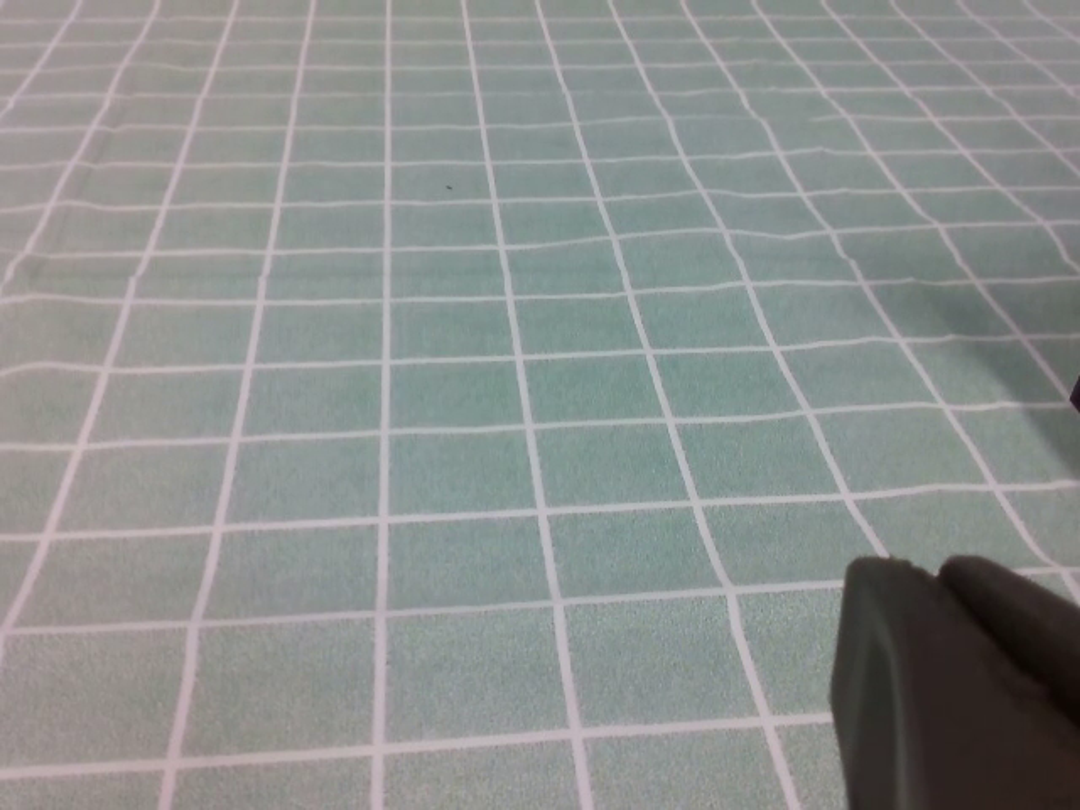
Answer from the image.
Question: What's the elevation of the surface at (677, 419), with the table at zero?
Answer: Its height is 0.000m.

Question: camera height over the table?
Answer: It's 0.213m up.

